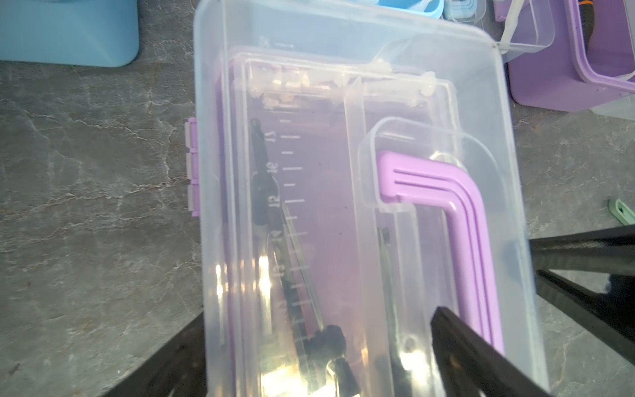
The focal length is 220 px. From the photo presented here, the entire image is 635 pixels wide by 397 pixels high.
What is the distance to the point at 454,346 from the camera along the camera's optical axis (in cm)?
7.9

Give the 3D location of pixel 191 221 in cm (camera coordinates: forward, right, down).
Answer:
(17.7, -10.1, 1.9)

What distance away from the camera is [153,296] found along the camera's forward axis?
0.165 metres

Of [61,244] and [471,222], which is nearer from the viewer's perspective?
[471,222]

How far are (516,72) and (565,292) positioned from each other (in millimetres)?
278

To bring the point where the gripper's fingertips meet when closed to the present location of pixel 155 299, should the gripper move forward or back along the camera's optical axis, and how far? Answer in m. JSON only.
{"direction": "forward", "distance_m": 0.070}

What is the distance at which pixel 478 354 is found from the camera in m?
0.068

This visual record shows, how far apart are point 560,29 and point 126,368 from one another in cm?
49.8

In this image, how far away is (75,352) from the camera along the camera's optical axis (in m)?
0.150

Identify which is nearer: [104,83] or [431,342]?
[431,342]

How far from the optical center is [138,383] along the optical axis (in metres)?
0.059

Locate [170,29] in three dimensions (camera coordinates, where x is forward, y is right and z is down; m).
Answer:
(0.186, -0.124, -0.130)

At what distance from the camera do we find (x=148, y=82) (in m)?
0.178

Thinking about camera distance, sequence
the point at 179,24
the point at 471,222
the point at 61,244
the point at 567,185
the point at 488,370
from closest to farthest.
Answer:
the point at 488,370 → the point at 471,222 → the point at 61,244 → the point at 179,24 → the point at 567,185

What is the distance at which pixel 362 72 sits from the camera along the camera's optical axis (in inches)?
4.48

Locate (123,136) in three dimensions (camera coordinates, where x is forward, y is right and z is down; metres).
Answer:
(0.169, -0.149, -0.042)

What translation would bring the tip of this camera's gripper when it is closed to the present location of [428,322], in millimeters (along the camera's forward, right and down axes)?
(5, 50, 3)

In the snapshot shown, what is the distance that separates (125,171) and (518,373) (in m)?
0.236

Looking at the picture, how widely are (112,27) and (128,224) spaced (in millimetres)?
125

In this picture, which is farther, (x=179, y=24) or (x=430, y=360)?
(x=179, y=24)

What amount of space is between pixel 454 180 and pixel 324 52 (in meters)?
0.080

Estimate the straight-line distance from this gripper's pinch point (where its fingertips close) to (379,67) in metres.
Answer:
0.118

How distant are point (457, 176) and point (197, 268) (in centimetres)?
18.4

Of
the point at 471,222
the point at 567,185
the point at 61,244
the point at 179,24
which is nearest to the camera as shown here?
the point at 471,222

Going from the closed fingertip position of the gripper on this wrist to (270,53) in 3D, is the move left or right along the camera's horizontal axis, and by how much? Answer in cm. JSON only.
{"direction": "left", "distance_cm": 2.2}

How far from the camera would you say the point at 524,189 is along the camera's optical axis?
29.1 centimetres

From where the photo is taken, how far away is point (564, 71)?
0.241 metres
